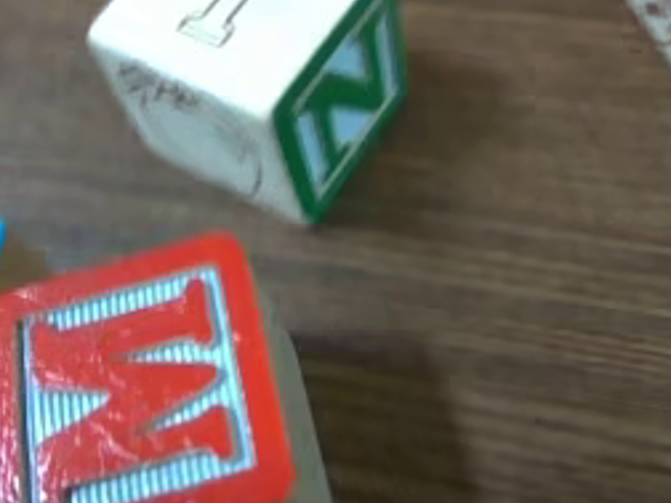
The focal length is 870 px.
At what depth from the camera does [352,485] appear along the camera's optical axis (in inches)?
4.65

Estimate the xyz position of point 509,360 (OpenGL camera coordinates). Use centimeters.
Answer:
(2.5, -1.5, -12.3)

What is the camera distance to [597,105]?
141mm

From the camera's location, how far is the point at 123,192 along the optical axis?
5.74 inches

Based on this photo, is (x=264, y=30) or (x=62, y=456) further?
(x=264, y=30)

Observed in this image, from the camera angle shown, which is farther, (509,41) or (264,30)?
(509,41)

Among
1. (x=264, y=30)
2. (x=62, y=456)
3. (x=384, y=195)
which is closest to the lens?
(x=62, y=456)

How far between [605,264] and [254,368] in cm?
6.2

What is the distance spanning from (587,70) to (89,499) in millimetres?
104

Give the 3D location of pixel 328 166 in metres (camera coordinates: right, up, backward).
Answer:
(-0.001, 0.013, -0.131)

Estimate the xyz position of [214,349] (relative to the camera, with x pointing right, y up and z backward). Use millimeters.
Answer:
(-13, -10, -92)

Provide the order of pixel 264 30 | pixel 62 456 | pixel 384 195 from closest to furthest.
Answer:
pixel 62 456
pixel 264 30
pixel 384 195

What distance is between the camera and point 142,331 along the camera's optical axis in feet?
0.306

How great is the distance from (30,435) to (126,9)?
0.204ft

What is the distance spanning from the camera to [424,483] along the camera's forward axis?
0.384 ft

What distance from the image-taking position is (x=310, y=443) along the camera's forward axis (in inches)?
4.29

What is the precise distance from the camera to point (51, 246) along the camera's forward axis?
0.142m

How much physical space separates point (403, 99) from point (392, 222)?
2.4 cm

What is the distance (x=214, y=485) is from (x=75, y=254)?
67 mm

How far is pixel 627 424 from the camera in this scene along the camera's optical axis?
0.117m

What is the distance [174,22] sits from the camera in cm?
12.0
